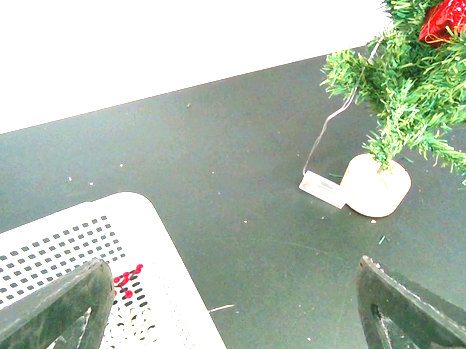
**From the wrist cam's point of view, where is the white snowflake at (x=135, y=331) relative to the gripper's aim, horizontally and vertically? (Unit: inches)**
left: 4.6, down: 9.1

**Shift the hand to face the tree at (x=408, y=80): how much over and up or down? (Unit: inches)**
right: 6.5, up: 1.5

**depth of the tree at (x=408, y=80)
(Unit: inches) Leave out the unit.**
10.7

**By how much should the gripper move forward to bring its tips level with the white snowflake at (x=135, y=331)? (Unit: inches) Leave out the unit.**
5.7

